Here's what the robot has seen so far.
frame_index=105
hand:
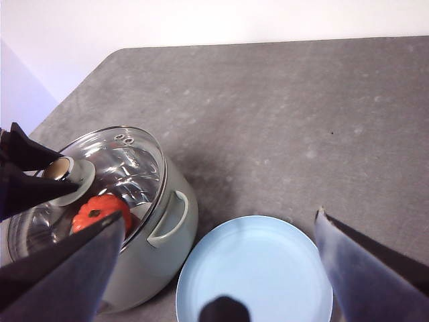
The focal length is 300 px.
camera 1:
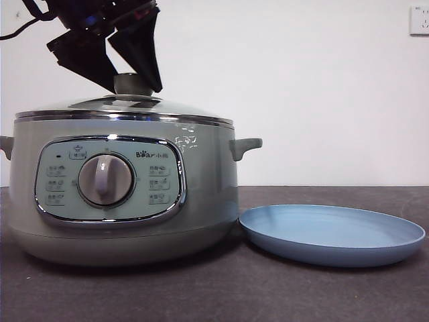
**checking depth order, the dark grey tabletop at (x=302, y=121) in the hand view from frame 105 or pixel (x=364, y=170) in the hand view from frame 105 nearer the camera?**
pixel (x=364, y=170) in the hand view from frame 105

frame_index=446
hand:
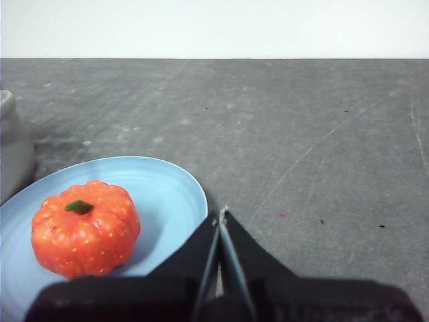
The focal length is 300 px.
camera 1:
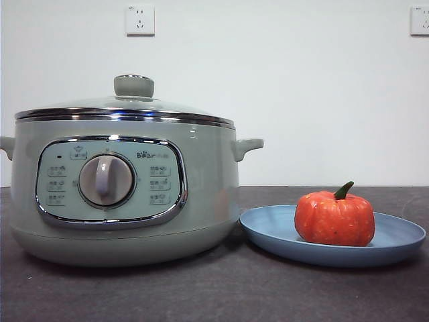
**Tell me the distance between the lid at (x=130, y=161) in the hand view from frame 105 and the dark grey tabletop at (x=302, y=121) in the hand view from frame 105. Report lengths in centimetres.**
roughly 32 cm

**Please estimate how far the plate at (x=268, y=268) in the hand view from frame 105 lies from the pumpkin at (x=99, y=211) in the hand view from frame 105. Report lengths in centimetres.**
roughly 25 cm

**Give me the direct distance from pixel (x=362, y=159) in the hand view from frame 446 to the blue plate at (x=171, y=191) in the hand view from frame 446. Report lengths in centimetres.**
roughly 23 cm

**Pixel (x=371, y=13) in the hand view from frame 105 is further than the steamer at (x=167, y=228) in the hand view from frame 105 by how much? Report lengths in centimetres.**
roughly 24 cm

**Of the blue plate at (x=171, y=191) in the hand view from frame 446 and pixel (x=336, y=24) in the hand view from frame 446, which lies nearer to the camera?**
the blue plate at (x=171, y=191) in the hand view from frame 446

